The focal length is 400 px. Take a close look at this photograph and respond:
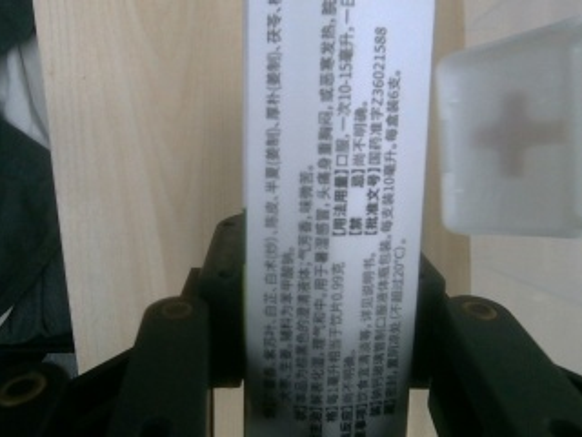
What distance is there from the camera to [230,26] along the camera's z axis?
0.641 feet

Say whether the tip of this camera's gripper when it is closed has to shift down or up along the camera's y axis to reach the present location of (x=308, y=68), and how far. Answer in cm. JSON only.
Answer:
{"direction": "up", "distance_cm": 3.0}

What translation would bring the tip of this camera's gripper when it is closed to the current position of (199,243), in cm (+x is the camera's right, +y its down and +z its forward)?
(-5.1, 0.7, 9.6)

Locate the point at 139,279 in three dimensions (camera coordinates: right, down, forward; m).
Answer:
(-0.082, 0.033, 0.208)

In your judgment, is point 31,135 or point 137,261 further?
point 31,135

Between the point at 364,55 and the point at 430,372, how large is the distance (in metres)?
0.060

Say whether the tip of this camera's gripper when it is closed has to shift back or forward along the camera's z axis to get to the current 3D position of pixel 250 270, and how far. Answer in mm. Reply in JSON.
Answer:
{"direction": "back", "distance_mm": 44}

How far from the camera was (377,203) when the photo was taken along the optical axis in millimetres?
68

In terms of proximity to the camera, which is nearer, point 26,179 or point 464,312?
point 464,312

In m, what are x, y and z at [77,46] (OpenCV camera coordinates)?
(-0.106, -0.085, 0.188)

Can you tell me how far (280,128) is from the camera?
6.5cm

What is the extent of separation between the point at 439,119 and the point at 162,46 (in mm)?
135

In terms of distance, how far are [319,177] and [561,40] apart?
107 millimetres

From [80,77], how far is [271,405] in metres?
0.188

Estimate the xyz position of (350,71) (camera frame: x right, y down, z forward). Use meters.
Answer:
(0.009, -0.023, 0.063)

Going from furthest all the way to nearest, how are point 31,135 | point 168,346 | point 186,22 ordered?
point 31,135 → point 186,22 → point 168,346

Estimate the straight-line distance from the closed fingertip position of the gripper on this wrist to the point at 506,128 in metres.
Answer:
0.088

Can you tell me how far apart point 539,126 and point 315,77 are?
10.5cm

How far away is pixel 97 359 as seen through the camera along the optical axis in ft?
0.690

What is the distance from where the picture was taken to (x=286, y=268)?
0.068 m

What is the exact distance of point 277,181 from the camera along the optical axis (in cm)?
6.6

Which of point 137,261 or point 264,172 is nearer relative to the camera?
point 264,172

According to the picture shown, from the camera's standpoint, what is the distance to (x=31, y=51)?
25.2 cm

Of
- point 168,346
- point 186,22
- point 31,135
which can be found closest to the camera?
point 168,346

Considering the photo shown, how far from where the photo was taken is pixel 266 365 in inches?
2.82

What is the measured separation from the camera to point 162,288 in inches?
8.26

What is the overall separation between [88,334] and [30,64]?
0.604 feet
